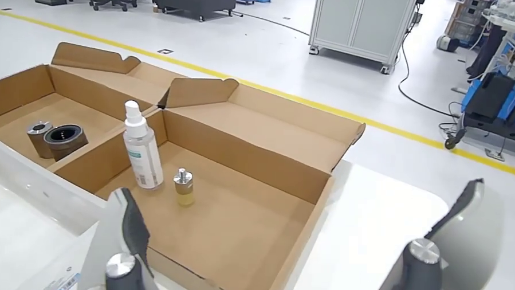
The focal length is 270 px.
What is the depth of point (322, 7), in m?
2.437
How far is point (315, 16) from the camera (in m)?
2.498
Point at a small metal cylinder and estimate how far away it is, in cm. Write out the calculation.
Location: (38, 137)
Opposite edges: (39, 121), (40, 156)
Size in the image = √((40 − 39)² + (156 − 121)²) = 35 px
Real size ≈ 5.7 cm
Depth = focal length × real size / size in the image = 270 × 5.7 / 35 = 44.0 cm
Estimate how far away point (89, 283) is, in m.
0.080
